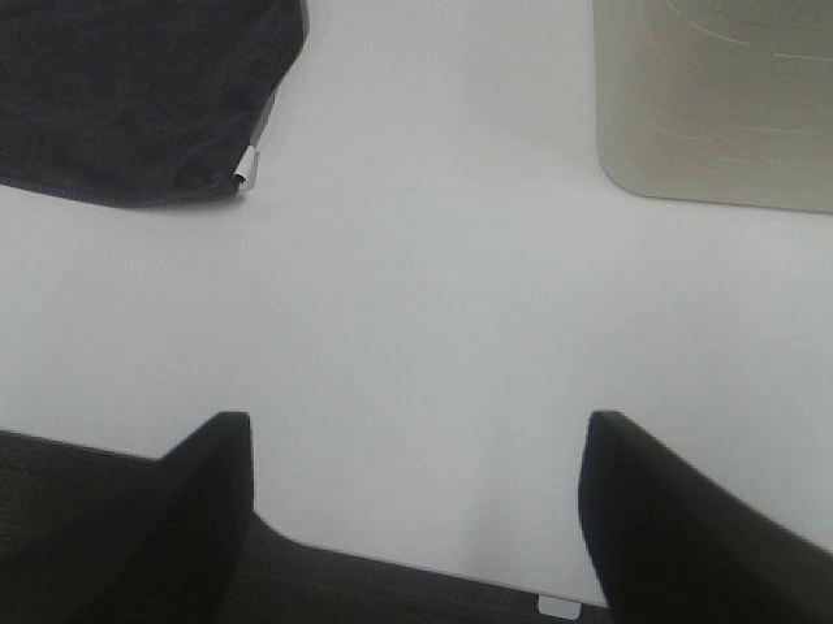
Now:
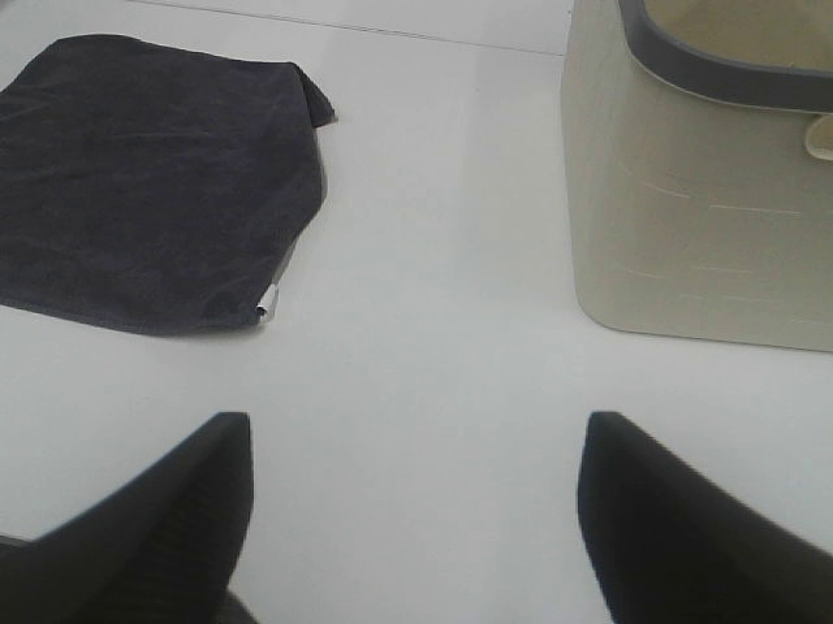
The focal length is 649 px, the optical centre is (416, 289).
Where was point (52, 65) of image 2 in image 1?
out of view
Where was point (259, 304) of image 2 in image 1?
[236, 171]
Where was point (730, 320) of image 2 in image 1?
[774, 185]
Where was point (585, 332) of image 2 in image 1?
[605, 199]
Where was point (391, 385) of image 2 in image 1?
[386, 264]
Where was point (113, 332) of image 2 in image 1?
[76, 204]
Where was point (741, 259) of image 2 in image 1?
[799, 118]
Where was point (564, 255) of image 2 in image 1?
[587, 105]
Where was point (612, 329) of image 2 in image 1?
[636, 195]
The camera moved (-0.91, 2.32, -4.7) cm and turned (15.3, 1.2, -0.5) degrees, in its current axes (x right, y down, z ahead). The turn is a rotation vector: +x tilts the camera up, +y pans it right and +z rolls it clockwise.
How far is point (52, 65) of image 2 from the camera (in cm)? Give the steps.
Same point in image 1: out of view, so can't triangulate
Estimated depth ~ 60.0 cm
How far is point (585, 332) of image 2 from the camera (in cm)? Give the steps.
Same point in image 1: (605, 199)
Lens distortion: small
Corrected for the turn = (605, 199) rotated by (-15.3, -1.2, 0.5) degrees = (590, 375)
Disparity in y = 375 - 332 = 43 px
Pixels from centre = 375 - 289 = 86 px
Depth = (focal length * move down - pixels from centre * move ahead) / disparity = (649 * 2.32 - 86 * (-4.7)) / 43 = (1505.68 - (-404.2)) / 43 = 1909.88 / 43 = 44.4 cm
